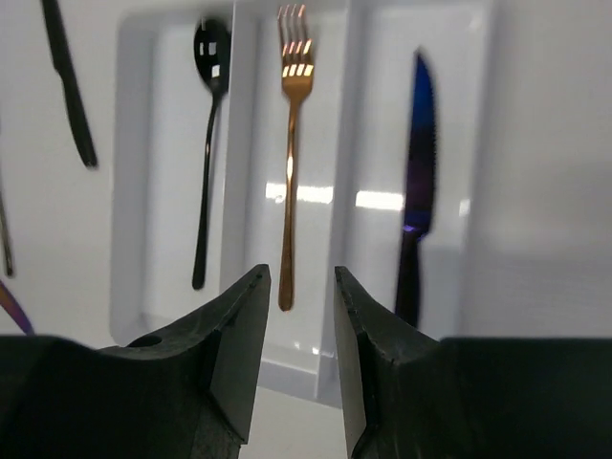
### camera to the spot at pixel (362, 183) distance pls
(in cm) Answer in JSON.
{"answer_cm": 26.9}

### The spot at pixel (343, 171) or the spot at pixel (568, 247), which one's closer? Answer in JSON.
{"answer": "spot at pixel (568, 247)"}

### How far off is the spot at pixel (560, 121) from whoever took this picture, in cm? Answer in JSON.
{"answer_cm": 22.7}

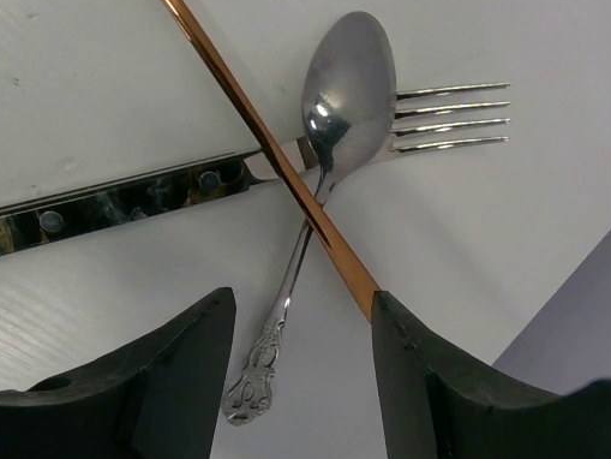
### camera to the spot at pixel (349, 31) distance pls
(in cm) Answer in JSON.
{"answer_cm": 15.8}

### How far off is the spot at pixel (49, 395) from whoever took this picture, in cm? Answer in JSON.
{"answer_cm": 6.6}

